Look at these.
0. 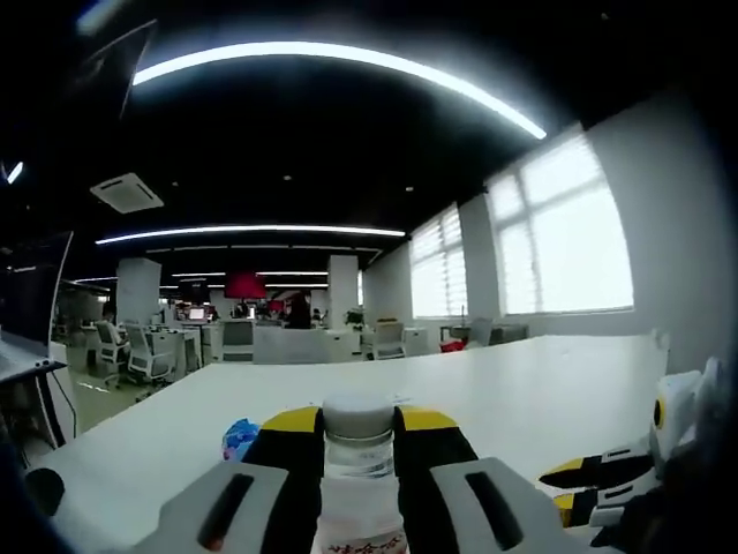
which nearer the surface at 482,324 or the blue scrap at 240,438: the blue scrap at 240,438
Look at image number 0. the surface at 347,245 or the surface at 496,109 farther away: the surface at 347,245
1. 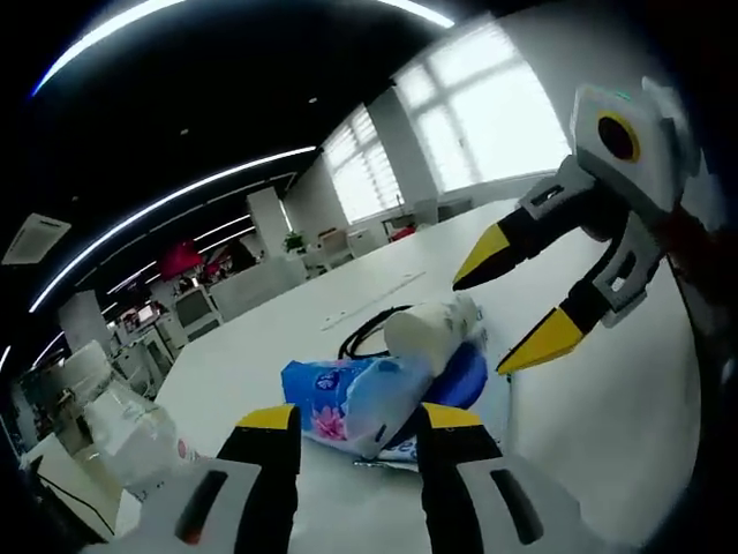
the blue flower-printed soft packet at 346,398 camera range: 0.15 m
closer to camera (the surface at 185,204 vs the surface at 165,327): the surface at 165,327
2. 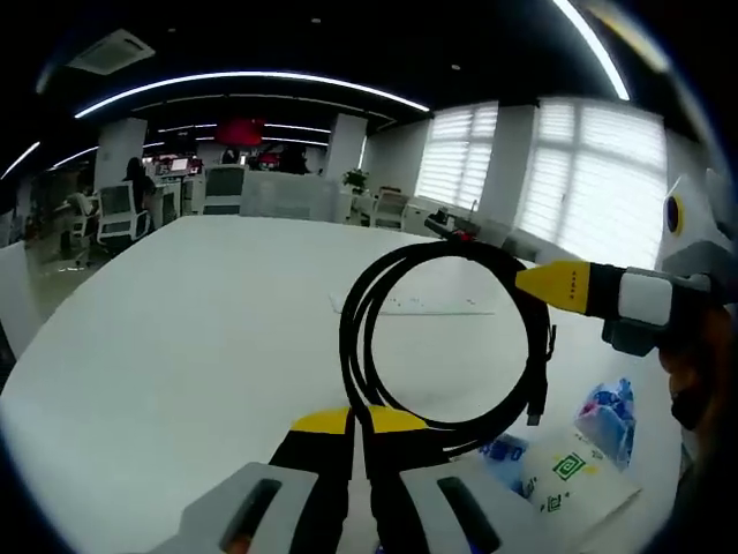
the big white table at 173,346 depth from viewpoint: 0.18 m
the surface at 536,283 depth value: 0.10 m
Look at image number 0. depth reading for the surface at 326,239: 5.19 m
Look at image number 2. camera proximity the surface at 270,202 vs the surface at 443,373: the surface at 443,373
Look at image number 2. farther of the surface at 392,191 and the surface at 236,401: the surface at 392,191
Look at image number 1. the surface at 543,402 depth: 0.14 m
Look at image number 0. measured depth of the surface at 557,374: 0.58 m
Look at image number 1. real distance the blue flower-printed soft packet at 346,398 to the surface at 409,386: 0.06 m
